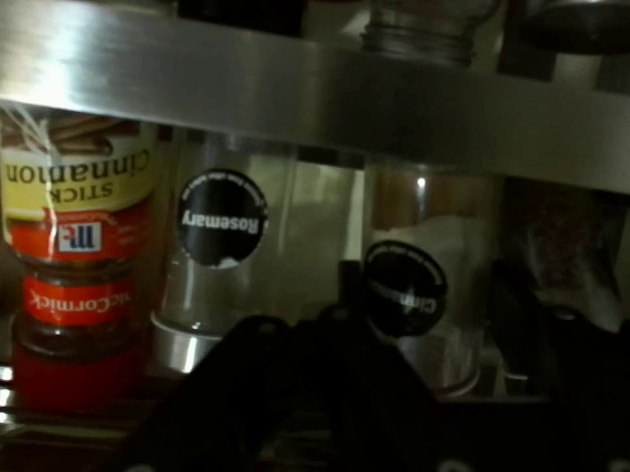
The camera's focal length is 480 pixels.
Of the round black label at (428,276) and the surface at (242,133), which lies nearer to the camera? the surface at (242,133)
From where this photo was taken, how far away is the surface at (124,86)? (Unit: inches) The surface at (124,86) sits about 5 in away.
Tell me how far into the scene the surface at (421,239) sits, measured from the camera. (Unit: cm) 14 cm.
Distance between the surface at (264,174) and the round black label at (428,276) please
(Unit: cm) Straight line: 6 cm.
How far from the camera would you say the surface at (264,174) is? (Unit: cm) Around 15 cm.
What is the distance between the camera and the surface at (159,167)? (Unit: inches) Depth: 6 in.
